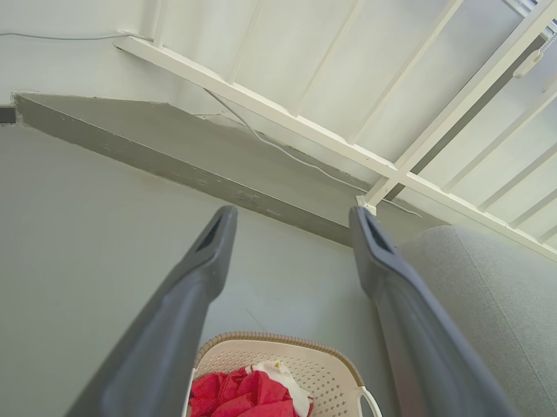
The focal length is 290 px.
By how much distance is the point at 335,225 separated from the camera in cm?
85.9

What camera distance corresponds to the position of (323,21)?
746mm

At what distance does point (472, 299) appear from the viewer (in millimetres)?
503

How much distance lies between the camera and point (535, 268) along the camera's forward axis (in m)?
0.59

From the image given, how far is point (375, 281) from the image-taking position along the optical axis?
3.35 inches

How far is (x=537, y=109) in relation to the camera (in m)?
0.74

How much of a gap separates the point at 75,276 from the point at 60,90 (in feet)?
1.52

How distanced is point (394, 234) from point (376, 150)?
0.30 meters

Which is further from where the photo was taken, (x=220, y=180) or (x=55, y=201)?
(x=220, y=180)

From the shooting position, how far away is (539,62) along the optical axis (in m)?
0.76

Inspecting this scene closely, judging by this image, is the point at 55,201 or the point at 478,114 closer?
the point at 55,201

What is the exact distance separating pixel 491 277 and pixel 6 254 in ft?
2.83

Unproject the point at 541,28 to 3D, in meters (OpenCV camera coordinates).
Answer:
(0.620, -0.425, 0.606)

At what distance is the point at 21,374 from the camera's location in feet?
1.24

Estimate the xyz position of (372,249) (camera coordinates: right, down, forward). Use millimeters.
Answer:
(29, 12, 86)

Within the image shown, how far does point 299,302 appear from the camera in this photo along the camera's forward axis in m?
0.68

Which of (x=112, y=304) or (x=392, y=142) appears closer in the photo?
(x=112, y=304)

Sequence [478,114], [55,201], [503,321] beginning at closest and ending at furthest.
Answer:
[503,321] < [55,201] < [478,114]

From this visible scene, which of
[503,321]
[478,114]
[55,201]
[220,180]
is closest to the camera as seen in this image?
[503,321]

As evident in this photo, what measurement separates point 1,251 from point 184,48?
614 millimetres

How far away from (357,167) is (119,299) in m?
0.90

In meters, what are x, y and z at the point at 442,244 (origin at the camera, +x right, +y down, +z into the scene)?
(0.358, 0.078, 0.610)

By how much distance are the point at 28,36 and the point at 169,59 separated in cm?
27.3
